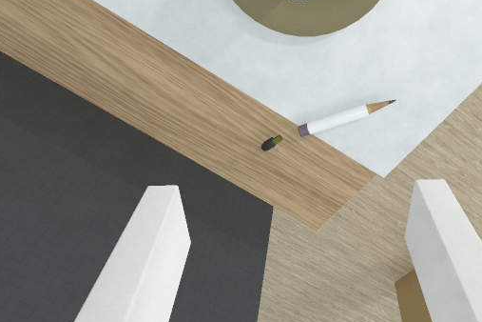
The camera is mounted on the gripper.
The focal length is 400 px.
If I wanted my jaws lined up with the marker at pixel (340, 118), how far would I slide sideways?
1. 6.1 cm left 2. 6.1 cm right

2. 6.1 cm right

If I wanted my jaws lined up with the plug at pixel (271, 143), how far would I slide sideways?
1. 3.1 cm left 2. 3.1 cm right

1. 3.1 cm left

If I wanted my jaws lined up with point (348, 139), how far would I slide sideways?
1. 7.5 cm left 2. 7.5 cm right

2. 7.5 cm right

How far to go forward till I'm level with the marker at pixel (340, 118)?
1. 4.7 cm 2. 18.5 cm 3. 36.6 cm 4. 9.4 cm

3. 36.6 cm

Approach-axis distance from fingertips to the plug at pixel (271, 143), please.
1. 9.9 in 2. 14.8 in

2. 14.8 in

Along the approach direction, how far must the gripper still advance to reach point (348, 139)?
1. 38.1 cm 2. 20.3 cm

1. 38.1 cm

